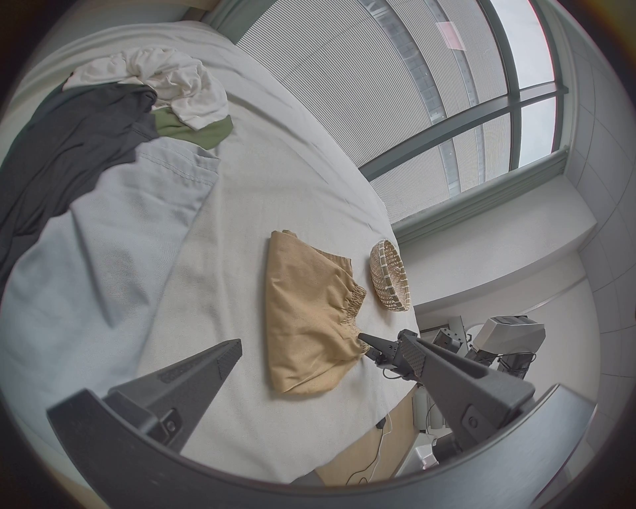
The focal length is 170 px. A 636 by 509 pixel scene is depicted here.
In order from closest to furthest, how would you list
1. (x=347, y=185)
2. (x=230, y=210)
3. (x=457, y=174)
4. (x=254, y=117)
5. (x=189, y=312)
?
(x=189, y=312) → (x=230, y=210) → (x=254, y=117) → (x=347, y=185) → (x=457, y=174)

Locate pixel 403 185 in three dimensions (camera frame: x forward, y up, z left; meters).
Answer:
(1.422, 0.644, -0.798)

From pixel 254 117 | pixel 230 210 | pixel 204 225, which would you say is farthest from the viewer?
pixel 254 117

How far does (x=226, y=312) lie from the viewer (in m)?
0.194

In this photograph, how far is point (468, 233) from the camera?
152.6 cm

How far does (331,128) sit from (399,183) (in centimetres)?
77.4

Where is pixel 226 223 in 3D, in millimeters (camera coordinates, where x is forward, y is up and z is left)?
(237, 48, 136)

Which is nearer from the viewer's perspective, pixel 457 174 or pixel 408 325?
pixel 408 325

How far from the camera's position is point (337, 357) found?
28.0 cm

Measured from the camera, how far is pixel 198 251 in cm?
19.1

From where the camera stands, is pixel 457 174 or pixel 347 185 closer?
pixel 347 185

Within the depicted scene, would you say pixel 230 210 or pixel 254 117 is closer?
pixel 230 210

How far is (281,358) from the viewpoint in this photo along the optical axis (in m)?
0.203

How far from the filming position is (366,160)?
4.362 ft

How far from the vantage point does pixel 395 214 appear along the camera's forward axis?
5.703ft

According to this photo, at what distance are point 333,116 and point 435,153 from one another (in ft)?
2.911

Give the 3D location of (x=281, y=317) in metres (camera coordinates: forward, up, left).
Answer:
(0.223, -0.085, 0.050)

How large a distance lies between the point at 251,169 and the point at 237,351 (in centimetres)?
33.2

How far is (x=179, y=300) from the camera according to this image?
0.154m

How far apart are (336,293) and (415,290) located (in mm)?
1840

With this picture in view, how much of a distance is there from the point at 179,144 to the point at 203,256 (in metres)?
0.172

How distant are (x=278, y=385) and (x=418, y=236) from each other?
208.3 cm

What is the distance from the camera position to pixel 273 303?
0.223 meters
